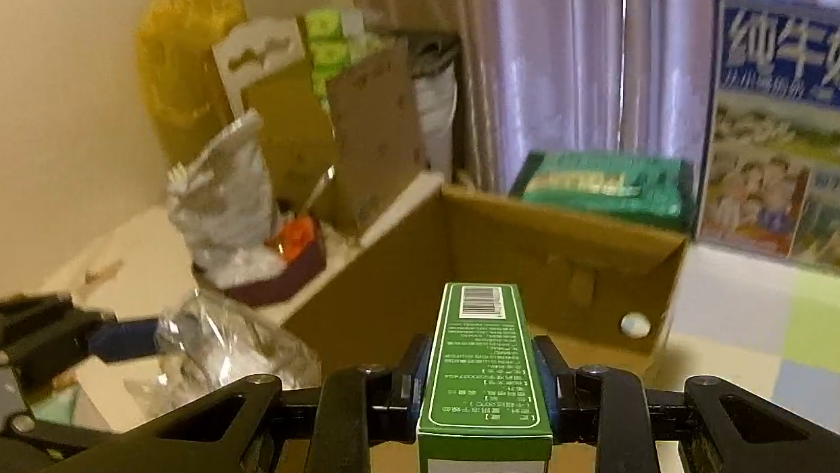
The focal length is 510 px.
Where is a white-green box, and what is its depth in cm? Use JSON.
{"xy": [483, 421], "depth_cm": 8.8}
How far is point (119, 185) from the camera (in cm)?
124.7
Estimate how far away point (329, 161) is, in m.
1.093
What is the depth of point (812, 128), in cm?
40.7
